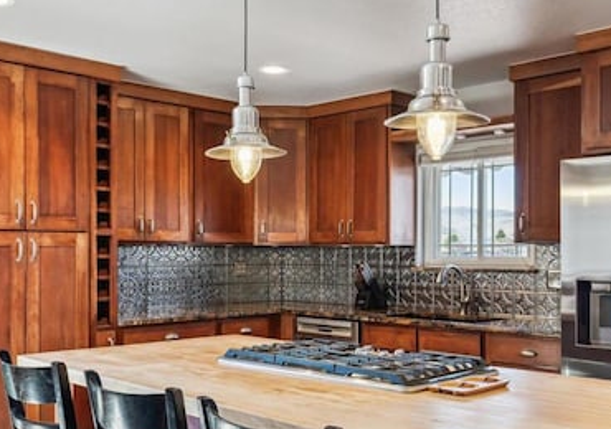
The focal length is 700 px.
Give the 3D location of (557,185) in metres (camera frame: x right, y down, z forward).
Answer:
(1.33, -0.15, 3.76)

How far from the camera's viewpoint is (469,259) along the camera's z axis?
4.62m

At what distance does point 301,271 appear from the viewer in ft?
18.5

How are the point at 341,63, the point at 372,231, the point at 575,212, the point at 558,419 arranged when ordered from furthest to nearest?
the point at 372,231, the point at 341,63, the point at 575,212, the point at 558,419

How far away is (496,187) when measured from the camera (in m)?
4.52

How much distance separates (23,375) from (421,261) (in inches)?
128

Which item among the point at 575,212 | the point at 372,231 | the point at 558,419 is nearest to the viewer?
the point at 558,419

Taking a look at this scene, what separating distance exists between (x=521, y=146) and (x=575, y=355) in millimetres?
1223

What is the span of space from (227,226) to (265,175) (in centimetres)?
48

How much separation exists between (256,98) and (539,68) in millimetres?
1903

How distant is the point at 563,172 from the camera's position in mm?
3425

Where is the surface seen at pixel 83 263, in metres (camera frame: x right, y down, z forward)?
(-1.25, 0.28, 3.87)

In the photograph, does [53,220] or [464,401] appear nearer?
[464,401]

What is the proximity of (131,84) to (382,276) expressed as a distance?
7.23ft

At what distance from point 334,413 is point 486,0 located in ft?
6.54

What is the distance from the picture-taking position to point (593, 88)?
3415mm

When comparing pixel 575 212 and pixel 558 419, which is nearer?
pixel 558 419

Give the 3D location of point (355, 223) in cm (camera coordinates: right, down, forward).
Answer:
(34, 7, 479)

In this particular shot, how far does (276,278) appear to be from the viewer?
5.73 m

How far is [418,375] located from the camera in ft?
6.61

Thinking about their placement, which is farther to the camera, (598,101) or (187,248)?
(187,248)

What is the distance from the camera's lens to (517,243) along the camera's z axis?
401cm

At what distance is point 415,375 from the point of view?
201 centimetres
